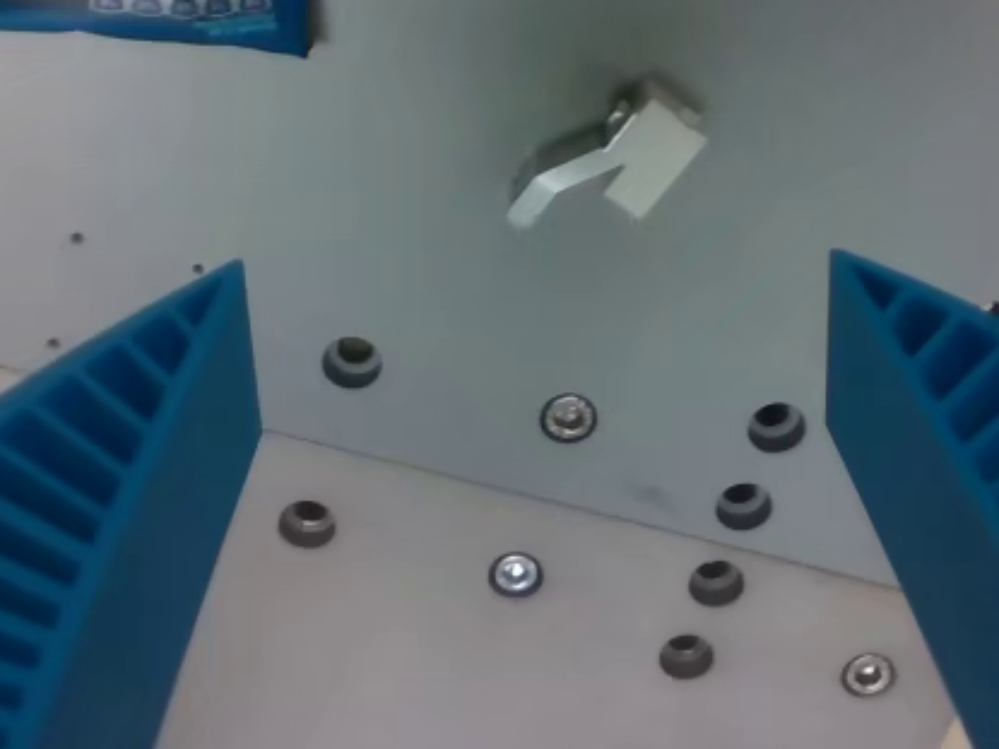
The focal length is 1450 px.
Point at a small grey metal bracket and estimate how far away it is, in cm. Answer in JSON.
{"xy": [648, 138], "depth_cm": 39.4}
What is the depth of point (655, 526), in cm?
46.2
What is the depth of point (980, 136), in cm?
42.0
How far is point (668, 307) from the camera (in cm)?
43.6
